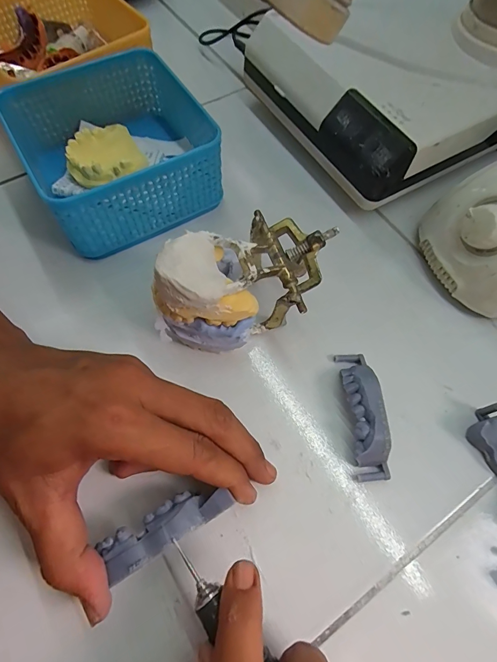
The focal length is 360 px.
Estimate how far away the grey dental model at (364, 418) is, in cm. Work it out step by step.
Endpoints: (353, 354), (375, 481)
Actual span: about 8.3 cm
Span in the image = sqrt((375 - 353)^2 + (481 - 354)^2) = 129 px
Depth = focal length * actual span / span in the image = 360 * 8.3 / 129 = 23.2 cm
